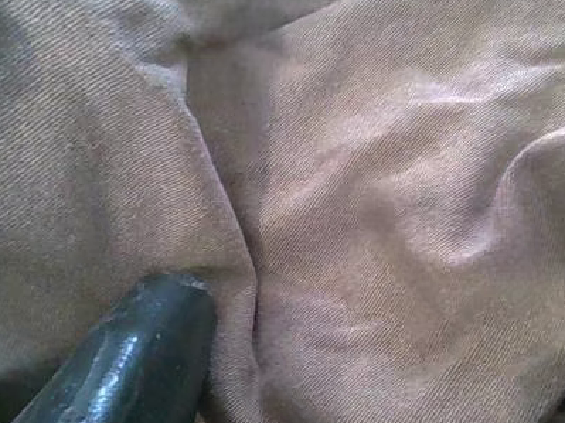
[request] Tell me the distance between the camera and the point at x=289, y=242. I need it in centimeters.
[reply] around 10.2cm
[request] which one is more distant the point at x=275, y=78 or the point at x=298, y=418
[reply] the point at x=275, y=78
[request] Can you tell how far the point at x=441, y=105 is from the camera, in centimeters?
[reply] around 10.0cm
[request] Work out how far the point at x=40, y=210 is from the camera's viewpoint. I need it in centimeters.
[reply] around 8.7cm
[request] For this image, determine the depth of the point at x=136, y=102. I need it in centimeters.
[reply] around 9.2cm
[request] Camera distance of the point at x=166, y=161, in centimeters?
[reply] around 9.4cm
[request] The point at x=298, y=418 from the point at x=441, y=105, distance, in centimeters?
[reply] around 5.8cm
